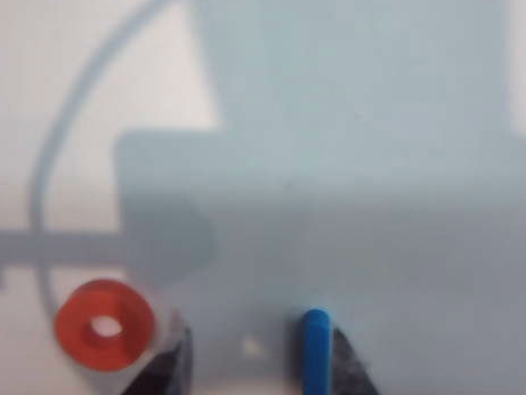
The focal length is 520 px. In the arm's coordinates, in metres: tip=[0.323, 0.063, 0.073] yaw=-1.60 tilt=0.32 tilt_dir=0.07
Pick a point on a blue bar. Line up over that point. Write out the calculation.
Blue bar: pixel (316, 321)
Going straight down, the gripper lands at: (279, 246)
Gap right in the image ≈ 0.010 m
Gap up in the image ≈ -0.020 m
Image right, in the arm's axes = (cos(yaw), sin(yaw)) = (cos(-1.60), sin(-1.60)) = (-0.029, -1.000)
Image up, in the arm's axes = (-sin(yaw), cos(yaw)) = (1.000, -0.029)
Move = gap right * image right + gap up * image up = 0.010 * (-0.029, -1.000) + (-0.020) * (1.000, -0.029) = (-0.020, -0.009) m
Goal = tip + move = (0.323, 0.063) + (-0.020, -0.009) = (0.303, 0.054) m
Length of the move = sqrt((-0.020)^2 + (-0.009)^2) = 0.022 m
Lined up to begin with (within 0.02 m)? 0.022 >= 0.02, so no
